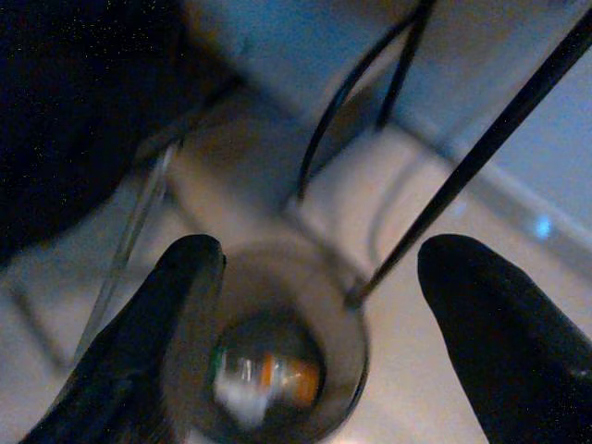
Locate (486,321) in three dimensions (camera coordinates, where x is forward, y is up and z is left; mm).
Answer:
(75, -21, -38)

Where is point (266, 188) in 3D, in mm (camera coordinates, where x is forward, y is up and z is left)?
(809, 62, 64)

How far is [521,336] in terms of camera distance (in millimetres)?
65

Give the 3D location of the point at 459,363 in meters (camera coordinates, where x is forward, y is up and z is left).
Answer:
(0.084, -0.033, -0.037)

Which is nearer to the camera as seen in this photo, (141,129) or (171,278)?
(171,278)

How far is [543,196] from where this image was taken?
28.17 inches

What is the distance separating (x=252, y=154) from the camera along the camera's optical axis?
83.6 cm

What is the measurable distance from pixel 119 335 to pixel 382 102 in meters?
0.794

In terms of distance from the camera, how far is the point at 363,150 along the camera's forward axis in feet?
2.669

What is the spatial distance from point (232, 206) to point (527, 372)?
0.752 m

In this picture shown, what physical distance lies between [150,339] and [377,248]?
67.7 centimetres

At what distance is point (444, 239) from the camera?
9.4 cm

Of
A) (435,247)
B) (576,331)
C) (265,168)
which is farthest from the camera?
(265,168)

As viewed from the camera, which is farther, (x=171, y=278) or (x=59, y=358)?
(x=59, y=358)

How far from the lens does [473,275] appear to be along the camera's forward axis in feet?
0.251

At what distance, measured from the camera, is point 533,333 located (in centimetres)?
6.2

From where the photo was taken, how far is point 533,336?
6.2cm

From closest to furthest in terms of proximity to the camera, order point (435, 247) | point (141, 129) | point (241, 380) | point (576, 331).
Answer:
point (576, 331)
point (435, 247)
point (141, 129)
point (241, 380)

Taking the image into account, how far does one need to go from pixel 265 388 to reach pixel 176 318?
586 mm

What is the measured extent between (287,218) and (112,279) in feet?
1.134

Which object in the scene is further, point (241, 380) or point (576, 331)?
point (241, 380)

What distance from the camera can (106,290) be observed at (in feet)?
2.084
